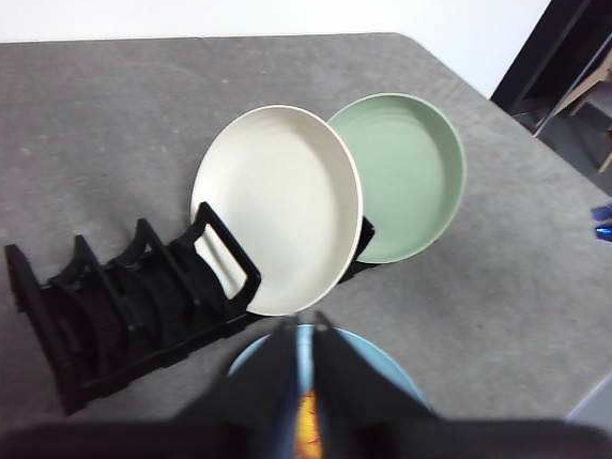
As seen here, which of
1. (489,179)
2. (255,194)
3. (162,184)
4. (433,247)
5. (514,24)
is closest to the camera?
(255,194)

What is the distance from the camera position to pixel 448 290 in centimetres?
61.1

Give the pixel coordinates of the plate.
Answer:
(383,363)

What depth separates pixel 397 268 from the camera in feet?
2.01

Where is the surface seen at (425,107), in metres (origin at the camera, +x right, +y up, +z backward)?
(0.133, 0.136, -0.543)

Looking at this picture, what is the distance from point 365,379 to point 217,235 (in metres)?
0.40

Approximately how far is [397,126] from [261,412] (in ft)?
1.73

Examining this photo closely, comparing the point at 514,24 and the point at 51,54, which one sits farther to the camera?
the point at 514,24

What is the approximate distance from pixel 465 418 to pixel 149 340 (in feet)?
1.05

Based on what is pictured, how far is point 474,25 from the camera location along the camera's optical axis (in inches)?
51.90

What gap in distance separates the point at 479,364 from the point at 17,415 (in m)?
0.45

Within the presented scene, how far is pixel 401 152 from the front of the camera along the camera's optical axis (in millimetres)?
572

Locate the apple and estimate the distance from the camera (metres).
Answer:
(307, 432), 0.423 metres

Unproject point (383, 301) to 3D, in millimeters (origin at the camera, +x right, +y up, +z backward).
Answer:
(91, -84, -568)

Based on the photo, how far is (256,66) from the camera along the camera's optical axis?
852mm

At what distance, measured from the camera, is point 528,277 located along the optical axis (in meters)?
0.67

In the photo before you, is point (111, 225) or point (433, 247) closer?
point (111, 225)

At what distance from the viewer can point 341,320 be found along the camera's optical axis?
0.53m

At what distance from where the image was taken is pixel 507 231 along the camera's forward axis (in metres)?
0.73
